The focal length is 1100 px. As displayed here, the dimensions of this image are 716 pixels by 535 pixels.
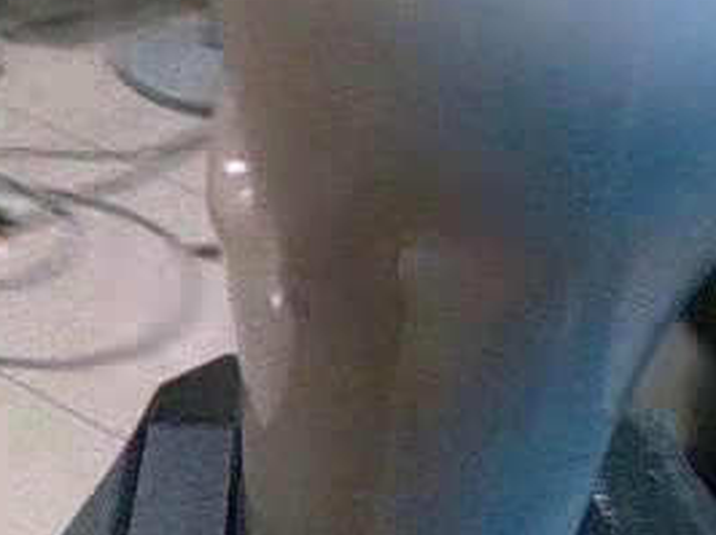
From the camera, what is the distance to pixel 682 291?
0.199 ft

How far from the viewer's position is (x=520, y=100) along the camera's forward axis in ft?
0.185

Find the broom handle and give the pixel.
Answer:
(537,173)

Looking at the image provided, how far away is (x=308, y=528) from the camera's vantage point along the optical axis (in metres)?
0.064

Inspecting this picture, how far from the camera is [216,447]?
0.070 m

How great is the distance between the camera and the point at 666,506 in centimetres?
7.1

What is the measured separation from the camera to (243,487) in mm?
69

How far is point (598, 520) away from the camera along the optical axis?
0.225 feet
